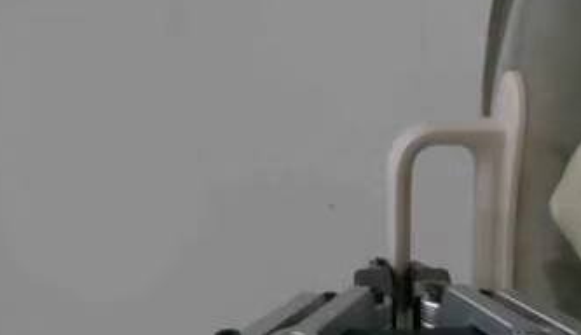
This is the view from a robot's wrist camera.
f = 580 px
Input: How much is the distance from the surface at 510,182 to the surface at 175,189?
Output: Around 371 millimetres.
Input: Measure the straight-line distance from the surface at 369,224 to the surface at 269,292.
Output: Around 114 millimetres.
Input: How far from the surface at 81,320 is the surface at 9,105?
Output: Around 213 millimetres.
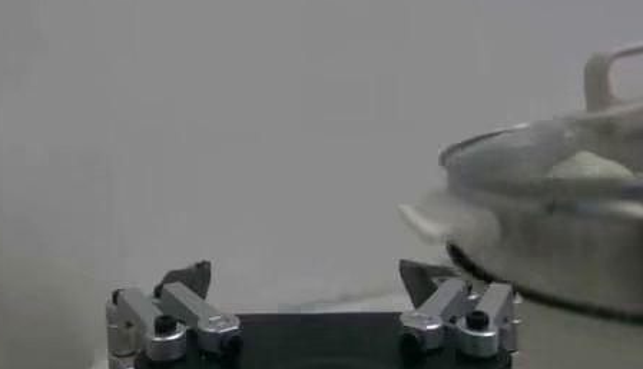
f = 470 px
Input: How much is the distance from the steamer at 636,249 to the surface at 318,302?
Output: Around 485 millimetres.
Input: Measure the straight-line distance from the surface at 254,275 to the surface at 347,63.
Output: Around 320 millimetres.
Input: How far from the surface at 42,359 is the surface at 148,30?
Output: Around 499 millimetres.
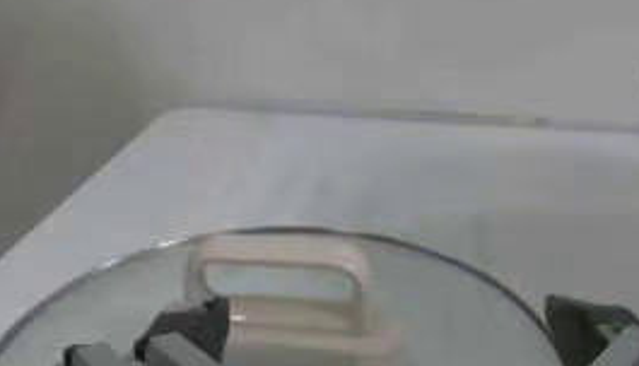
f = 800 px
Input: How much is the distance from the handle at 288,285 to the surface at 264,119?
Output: Around 375 millimetres.
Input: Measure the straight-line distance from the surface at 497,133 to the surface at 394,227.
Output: Around 217 millimetres.
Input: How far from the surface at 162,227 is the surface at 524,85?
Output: Around 363 millimetres.
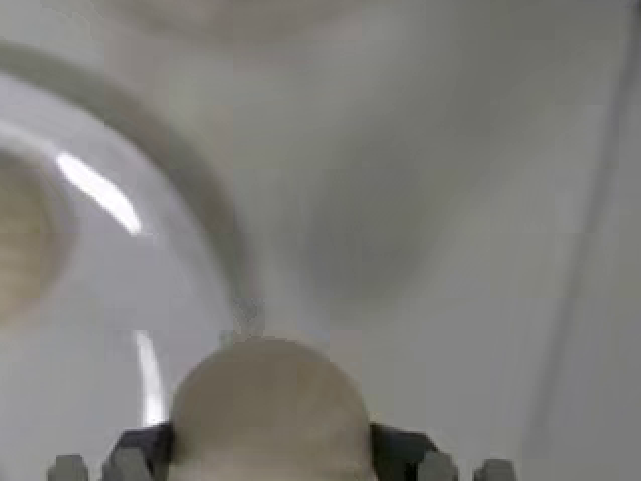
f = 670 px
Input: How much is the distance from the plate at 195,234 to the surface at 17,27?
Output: Around 140 millimetres.
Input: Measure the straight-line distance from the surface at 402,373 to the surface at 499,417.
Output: Around 70 millimetres.
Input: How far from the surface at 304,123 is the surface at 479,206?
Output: Around 118 millimetres.
